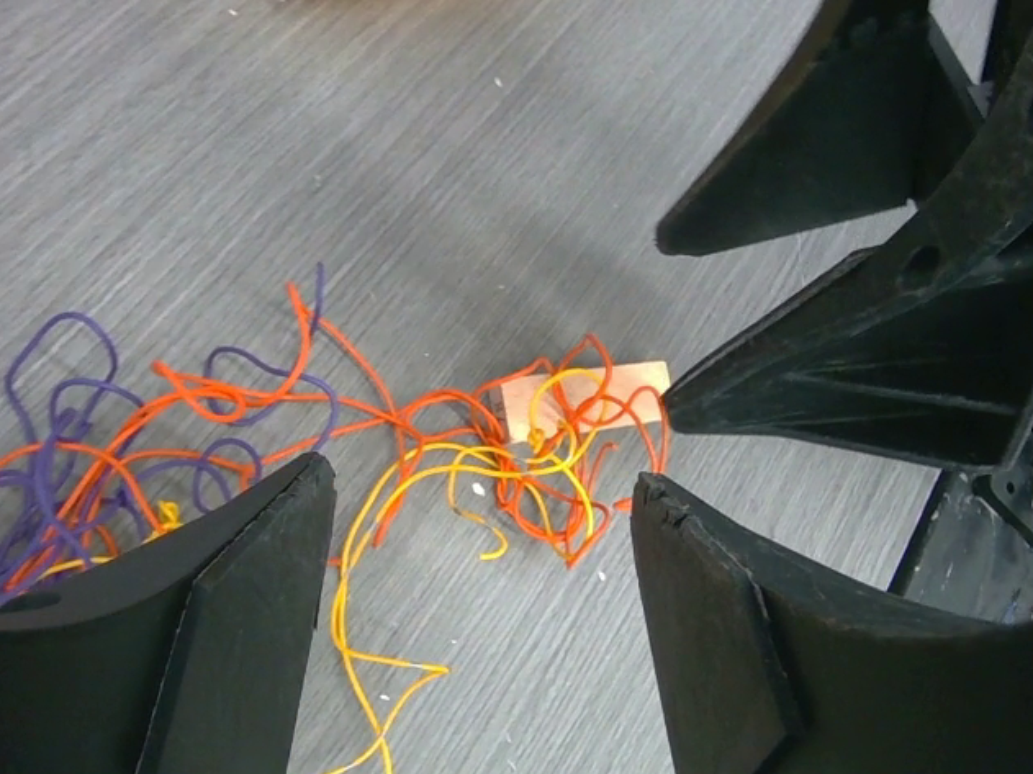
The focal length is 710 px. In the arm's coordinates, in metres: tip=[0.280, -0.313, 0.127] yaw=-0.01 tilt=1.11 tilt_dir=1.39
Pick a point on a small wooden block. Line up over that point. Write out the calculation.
Small wooden block: at (640, 375)
Spot straight below the gripper: (377, 508)
Offset right in the picture ≈ 0.102 m
Offset up in the picture ≈ 0.055 m
Picture right, in the arm's axes = (cos(yaw), sin(yaw)) = (cos(-0.01), sin(-0.01)) = (1.000, -0.010)
Picture up, in the arm's axes = (-sin(yaw), cos(yaw)) = (0.010, 1.000)
Move = offset right * picture right + offset up * picture up = 0.102 * (1.000, -0.010) + 0.055 * (0.010, 1.000) = (0.103, 0.054) m
Target = tip + move = (0.280, -0.313) + (0.103, 0.054) = (0.383, -0.259) m
Length of the move = sqrt(0.103^2 + 0.054^2) = 0.116 m
Lined up to begin with (within 0.02 m)? 0.116 >= 0.02, so no
